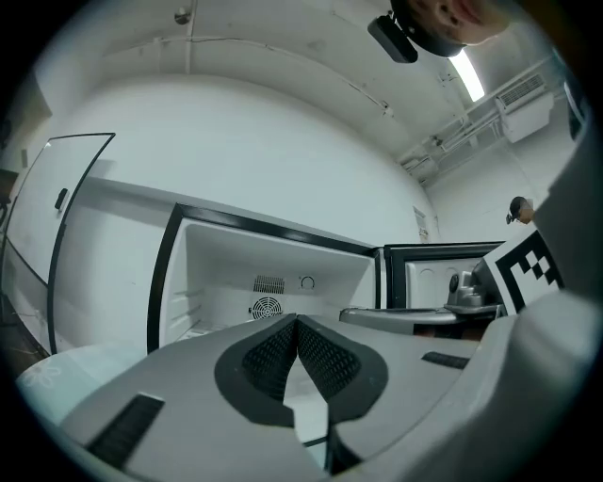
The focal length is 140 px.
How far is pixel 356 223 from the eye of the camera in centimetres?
95.1

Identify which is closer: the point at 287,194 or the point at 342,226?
the point at 287,194

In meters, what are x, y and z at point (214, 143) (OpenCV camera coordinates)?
(-0.527, -0.587, 0.677)

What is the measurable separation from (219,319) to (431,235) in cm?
254.3

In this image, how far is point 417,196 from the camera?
175.5cm

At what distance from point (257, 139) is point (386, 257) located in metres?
1.012

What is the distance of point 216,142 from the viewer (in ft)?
2.244

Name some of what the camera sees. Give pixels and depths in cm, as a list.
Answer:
- open fridge (218, 264): 34.6 cm
- round fan grille (265, 308): 35.7 cm

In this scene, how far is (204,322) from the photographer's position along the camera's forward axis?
0.941 feet

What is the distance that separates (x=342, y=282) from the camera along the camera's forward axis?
1.182 feet

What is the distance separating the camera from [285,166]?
83.1 centimetres

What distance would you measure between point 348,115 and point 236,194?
5.560 feet

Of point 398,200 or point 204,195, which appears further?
point 398,200

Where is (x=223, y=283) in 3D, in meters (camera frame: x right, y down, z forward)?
(-0.208, 0.115, 0.342)

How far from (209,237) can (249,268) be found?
0.623 feet

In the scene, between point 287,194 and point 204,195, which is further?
point 287,194

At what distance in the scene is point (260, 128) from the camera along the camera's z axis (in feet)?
2.797

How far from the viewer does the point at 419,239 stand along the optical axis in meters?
1.402
